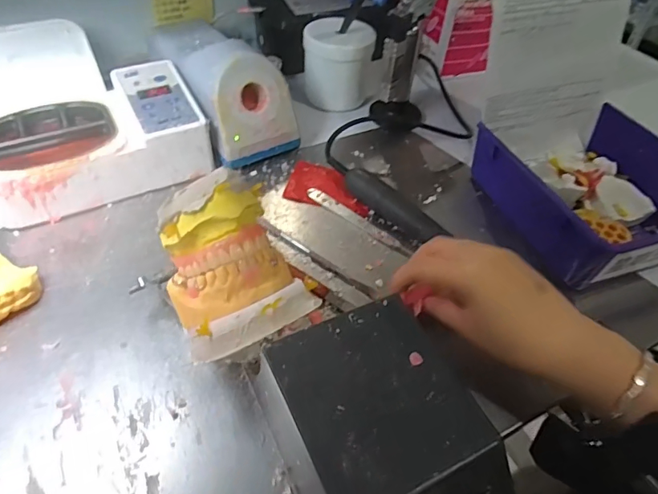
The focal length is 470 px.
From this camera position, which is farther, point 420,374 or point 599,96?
point 599,96

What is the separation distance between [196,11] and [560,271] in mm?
525

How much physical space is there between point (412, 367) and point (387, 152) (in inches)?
12.17

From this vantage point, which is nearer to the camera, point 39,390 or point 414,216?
point 39,390

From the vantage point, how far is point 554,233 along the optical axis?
37.4cm

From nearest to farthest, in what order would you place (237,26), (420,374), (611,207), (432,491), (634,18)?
(432,491)
(420,374)
(611,207)
(237,26)
(634,18)

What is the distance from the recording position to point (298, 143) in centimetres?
47.7

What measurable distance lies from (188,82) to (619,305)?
1.427 feet

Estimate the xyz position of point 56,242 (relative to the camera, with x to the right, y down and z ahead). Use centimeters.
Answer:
(-22.8, -0.4, 38.9)

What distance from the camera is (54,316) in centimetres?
34.0

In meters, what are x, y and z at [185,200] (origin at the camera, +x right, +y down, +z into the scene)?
(-0.078, -0.026, 0.253)

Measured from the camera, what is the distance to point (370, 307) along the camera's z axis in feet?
0.852

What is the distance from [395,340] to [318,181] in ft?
0.783

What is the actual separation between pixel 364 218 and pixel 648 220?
263 millimetres

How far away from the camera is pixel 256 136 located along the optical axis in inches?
17.76

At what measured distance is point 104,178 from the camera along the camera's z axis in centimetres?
40.2

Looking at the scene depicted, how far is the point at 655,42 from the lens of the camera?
2.273 metres

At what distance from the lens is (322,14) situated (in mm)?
576

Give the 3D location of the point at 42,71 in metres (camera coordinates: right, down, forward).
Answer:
(-0.293, -0.180, 0.469)

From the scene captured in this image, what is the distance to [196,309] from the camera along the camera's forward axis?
26.1cm

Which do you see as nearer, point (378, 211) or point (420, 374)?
point (420, 374)

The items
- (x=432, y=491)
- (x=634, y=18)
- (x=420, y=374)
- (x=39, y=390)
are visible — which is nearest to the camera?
(x=432, y=491)

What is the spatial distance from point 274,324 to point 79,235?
0.789ft
